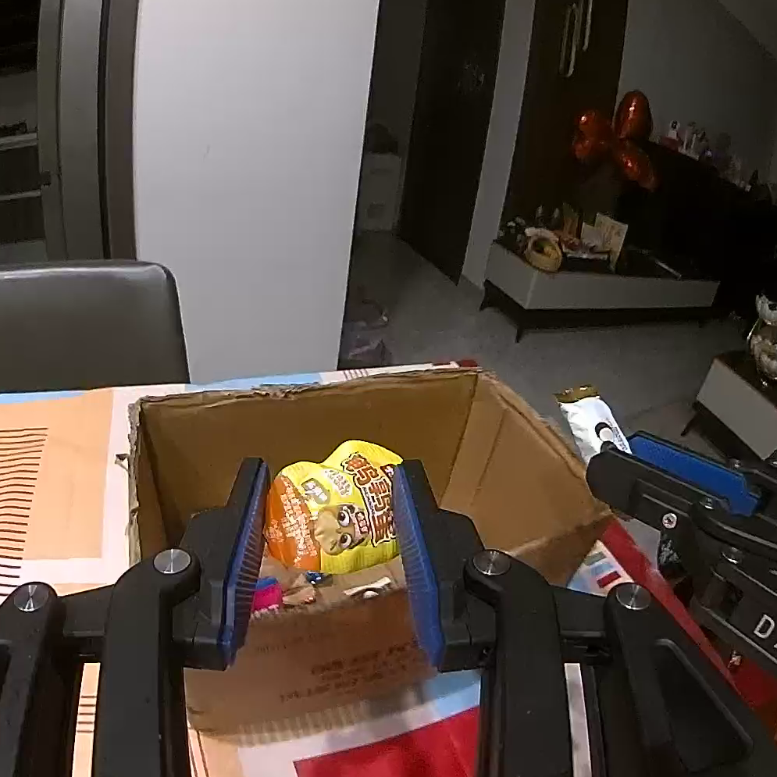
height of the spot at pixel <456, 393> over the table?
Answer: 0.132 m
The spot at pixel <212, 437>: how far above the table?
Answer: 0.121 m
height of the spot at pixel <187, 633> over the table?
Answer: 0.247 m
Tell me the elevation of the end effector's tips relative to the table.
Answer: 0.221 m
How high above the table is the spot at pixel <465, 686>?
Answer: 0.000 m
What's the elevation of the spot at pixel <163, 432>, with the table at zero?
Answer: 0.128 m
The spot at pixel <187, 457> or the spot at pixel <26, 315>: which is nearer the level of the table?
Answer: the spot at pixel <26, 315>
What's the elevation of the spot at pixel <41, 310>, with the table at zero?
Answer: 0.059 m
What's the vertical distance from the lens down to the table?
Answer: 0.319 m
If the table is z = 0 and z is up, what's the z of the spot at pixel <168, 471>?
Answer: 0.097 m
